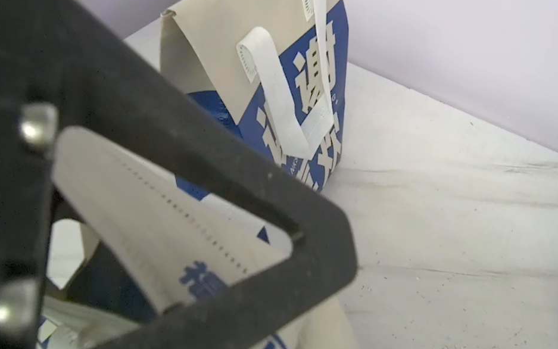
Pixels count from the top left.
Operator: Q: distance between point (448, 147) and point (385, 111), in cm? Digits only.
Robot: 9.7
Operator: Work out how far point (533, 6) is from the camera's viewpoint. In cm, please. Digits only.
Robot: 49.1
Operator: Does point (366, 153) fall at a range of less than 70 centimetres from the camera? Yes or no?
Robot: Yes.
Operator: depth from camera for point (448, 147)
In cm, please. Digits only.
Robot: 54.0
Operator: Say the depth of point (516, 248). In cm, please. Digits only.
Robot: 44.7
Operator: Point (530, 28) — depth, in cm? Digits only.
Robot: 50.4
